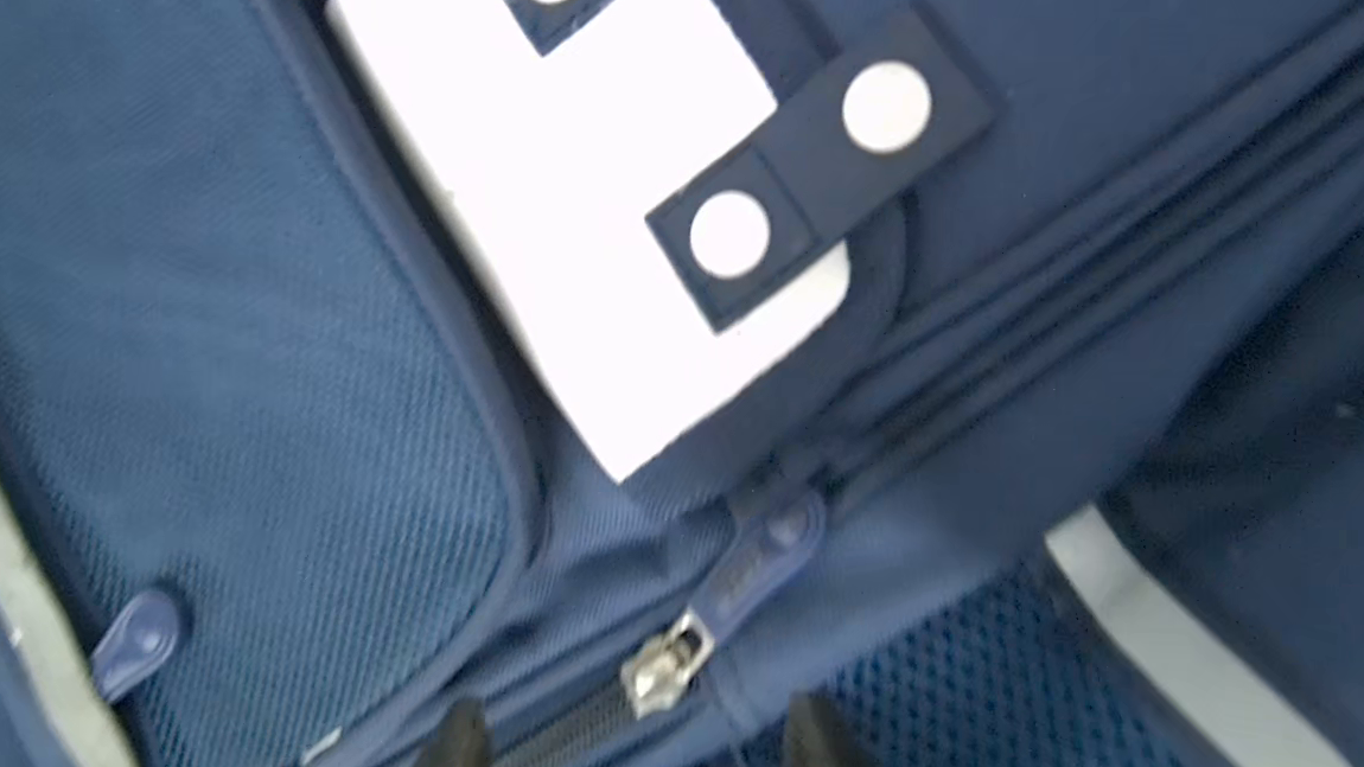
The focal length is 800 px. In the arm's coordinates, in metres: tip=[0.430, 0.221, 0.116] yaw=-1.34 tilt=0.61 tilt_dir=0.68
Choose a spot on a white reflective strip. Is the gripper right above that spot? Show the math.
White reflective strip: at (1267, 740)
Where the gripper would land: (718, 612)
Gap right in the image ~ 0.079 m
Gap up in the image ~ -0.010 m
Image right, in the arm's axes = (cos(yaw), sin(yaw)) = (cos(-1.34), sin(-1.34)) = (0.229, -0.973)
Image up, in the arm's axes = (-sin(yaw), cos(yaw)) = (0.973, 0.229)
Move = gap right * image right + gap up * image up = 0.079 * (0.229, -0.973) + (-0.010) * (0.973, 0.229) = (0.008, -0.079) m
Goal = tip + move = (0.430, 0.221) + (0.008, -0.079) = (0.438, 0.142) m
Length of the move = sqrt(0.008**2 + (-0.079)**2) = 0.079 m
Lined up (within 0.02 m)? 0.079 >= 0.02, so no
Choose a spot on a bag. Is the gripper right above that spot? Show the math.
Bag: at (618, 152)
Where the gripper would land: (718, 612)
Gap right in the image ~ -0.016 m
Gap up in the image ~ 0.075 m
Image right, in the arm's axes = (cos(yaw), sin(yaw)) = (cos(-1.34), sin(-1.34)) = (0.229, -0.973)
Image up, in the arm's axes = (-sin(yaw), cos(yaw)) = (0.973, 0.229)
Move = gap right * image right + gap up * image up = -0.016 * (0.229, -0.973) + 0.075 * (0.973, 0.229) = (0.069, 0.033) m
Goal = tip + move = (0.430, 0.221) + (0.069, 0.033) = (0.499, 0.254) m
Length of the move = sqrt(0.069**2 + 0.033**2) = 0.076 m
Lined up (within 0.02 m)? 0.076 >= 0.02, so no
